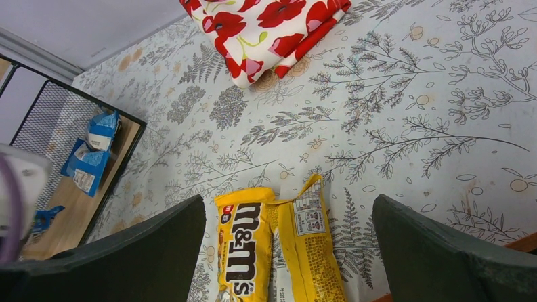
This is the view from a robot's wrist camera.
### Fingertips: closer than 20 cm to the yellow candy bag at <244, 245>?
yes

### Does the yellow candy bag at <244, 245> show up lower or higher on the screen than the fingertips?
lower

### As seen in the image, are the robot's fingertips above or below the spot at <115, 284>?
above

